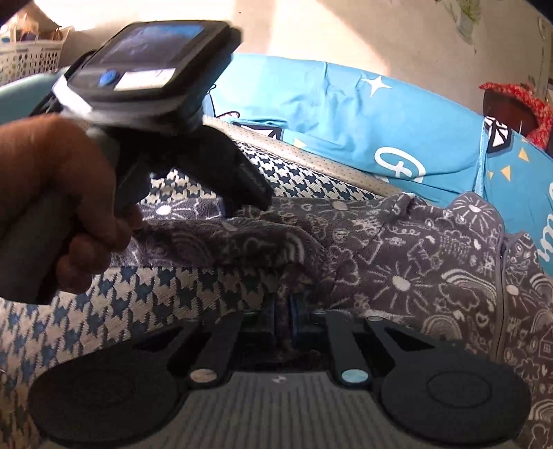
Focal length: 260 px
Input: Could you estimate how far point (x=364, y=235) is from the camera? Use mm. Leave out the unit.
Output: 208
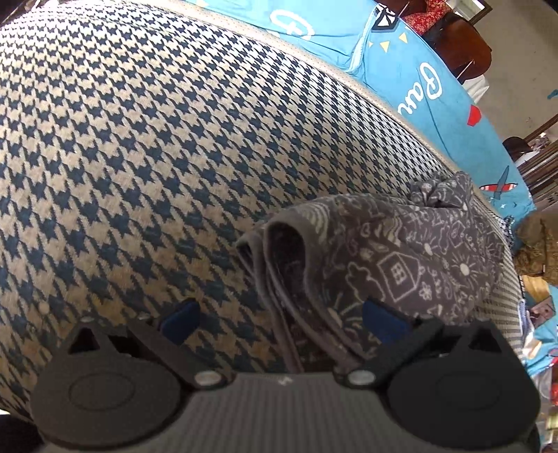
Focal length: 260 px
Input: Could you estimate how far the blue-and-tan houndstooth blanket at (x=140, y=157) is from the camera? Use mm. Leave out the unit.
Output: 176
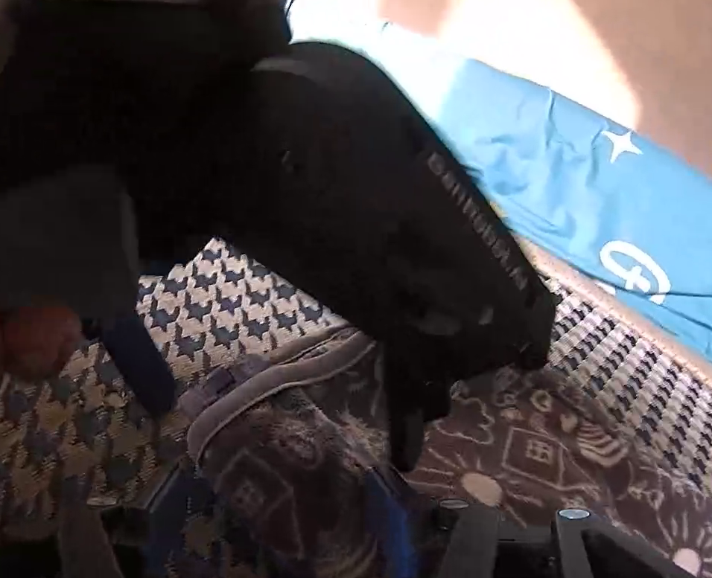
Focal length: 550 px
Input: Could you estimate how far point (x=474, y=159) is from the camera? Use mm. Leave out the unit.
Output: 588
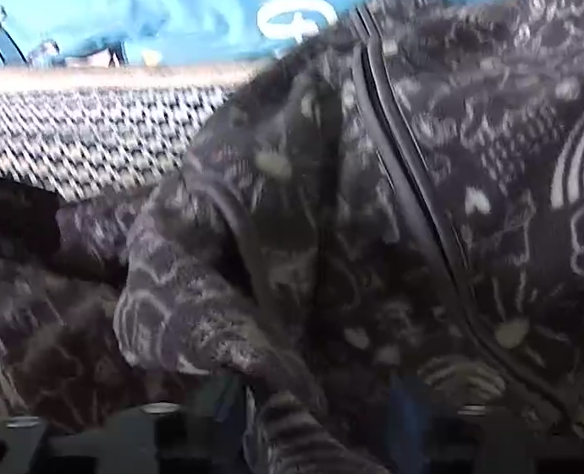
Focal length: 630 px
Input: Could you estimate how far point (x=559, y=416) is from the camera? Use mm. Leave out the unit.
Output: 247
